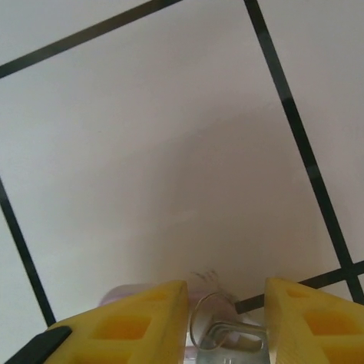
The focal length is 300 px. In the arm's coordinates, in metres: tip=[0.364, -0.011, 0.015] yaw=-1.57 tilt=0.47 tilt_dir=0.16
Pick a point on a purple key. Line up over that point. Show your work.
Purple key: at (221, 331)
Going straight down, the gripper lands at: (227, 288)
Gap right in the image ≈ -0.002 m
Gap up in the image ≈ -0.012 m
Image right, in the arm's axes = (cos(yaw), sin(yaw)) = (cos(-1.57), sin(-1.57)) = (0.001, -1.000)
Image up, in the arm's axes = (-sin(yaw), cos(yaw)) = (1.000, 0.001)
Move = gap right * image right + gap up * image up = -0.002 * (0.001, -1.000) + (-0.012) * (1.000, 0.001) = (-0.012, 0.002) m
Target = tip + move = (0.364, -0.011) + (-0.012, 0.002) = (0.352, -0.009) m
Distance to move = sqrt((-0.012)^2 + 0.002^2) = 0.012 m
Lined up before moving (within 0.02 m)? 0.012 < 0.02, so yes
